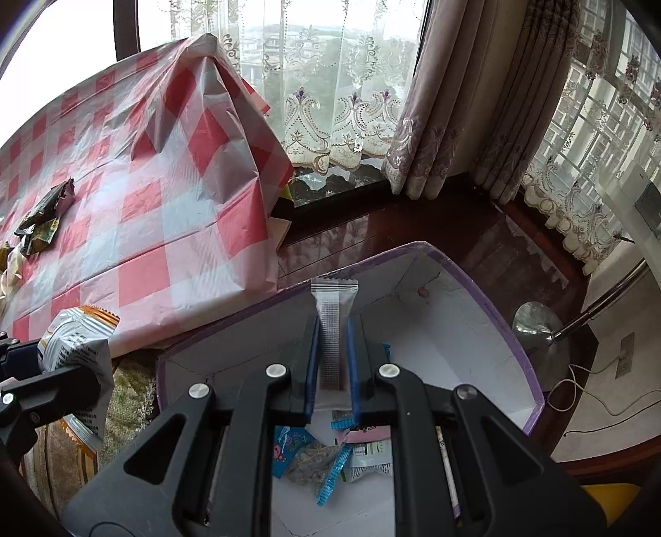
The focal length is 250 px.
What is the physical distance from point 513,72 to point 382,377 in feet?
4.874

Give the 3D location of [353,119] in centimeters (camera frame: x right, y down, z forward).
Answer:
(7.4, -54.2, 90.8)

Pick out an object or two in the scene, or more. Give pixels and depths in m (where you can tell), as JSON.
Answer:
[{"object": "open box", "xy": [475, 322], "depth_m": 0.250}, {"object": "thin clear stick packet", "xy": [334, 326]}, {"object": "dark wooden sill", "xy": [393, 231], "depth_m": 1.168}]

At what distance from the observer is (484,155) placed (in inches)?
46.55

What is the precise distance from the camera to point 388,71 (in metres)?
0.796

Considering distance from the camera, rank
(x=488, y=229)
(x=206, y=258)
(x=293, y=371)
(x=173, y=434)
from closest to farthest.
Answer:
(x=173, y=434), (x=293, y=371), (x=206, y=258), (x=488, y=229)

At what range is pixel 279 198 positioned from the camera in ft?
1.706

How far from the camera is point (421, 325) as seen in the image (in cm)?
33.0

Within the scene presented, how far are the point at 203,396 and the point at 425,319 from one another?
309mm

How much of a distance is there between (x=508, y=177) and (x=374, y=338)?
134.5 centimetres

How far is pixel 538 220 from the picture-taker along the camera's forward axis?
47.04 inches

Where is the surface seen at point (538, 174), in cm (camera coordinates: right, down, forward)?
(118.4, -47.7, 107.1)

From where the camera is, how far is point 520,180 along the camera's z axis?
110.2cm

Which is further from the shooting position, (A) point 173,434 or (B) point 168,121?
(B) point 168,121

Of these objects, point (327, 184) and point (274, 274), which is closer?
point (274, 274)

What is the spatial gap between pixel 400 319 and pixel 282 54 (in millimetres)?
745

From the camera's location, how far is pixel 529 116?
32.84 inches

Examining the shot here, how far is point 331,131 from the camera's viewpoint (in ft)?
3.019
